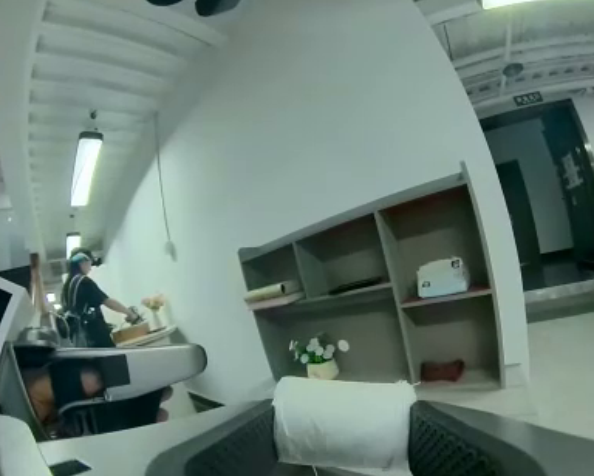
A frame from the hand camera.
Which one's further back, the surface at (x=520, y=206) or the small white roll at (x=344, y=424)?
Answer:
The surface at (x=520, y=206).
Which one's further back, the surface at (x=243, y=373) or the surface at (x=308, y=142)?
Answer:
The surface at (x=243, y=373).
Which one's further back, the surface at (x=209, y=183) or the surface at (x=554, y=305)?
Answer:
The surface at (x=554, y=305).
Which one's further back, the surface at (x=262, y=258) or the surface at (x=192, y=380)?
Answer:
The surface at (x=192, y=380).
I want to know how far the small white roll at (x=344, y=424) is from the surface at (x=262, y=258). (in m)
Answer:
About 0.96 metres.
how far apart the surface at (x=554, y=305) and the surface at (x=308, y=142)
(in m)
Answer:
About 3.19 metres.
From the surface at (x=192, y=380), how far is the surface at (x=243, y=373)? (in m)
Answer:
About 0.80 metres.
